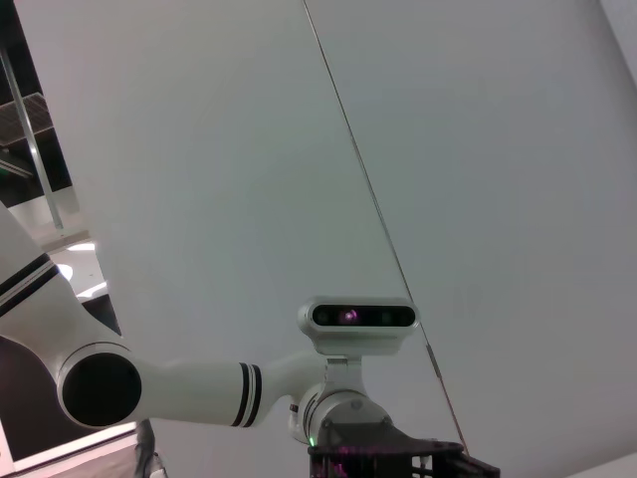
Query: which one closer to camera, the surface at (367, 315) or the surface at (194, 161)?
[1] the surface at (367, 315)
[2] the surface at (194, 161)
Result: 1
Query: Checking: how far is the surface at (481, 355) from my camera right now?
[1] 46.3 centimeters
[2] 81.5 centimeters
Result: 2
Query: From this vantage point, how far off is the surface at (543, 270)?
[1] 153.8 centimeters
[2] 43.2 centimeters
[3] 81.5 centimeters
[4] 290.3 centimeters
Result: 3
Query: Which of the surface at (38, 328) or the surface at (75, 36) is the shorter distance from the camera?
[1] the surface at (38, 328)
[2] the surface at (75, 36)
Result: 1
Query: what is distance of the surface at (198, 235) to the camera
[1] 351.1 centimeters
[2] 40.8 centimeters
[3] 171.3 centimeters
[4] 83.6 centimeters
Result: 4
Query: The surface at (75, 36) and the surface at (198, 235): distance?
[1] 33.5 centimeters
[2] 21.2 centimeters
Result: 1
